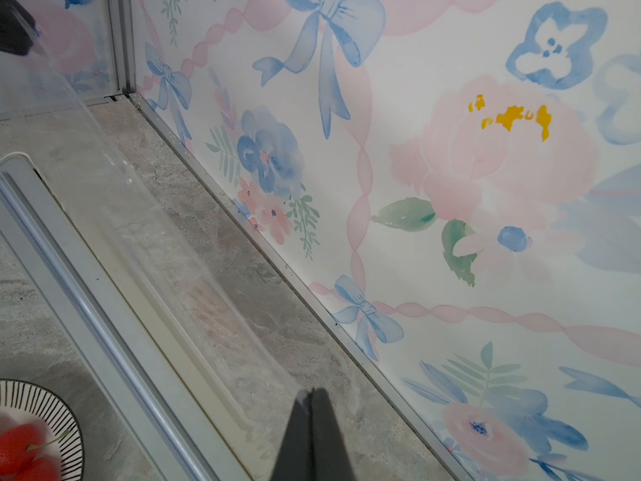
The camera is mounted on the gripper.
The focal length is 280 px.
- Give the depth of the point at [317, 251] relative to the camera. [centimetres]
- 52 centimetres
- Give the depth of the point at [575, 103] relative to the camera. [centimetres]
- 25 centimetres
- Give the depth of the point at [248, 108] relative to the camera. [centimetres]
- 47 centimetres
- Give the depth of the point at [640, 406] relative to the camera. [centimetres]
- 32 centimetres
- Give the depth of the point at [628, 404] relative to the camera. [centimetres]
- 33 centimetres
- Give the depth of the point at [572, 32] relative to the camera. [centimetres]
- 23 centimetres
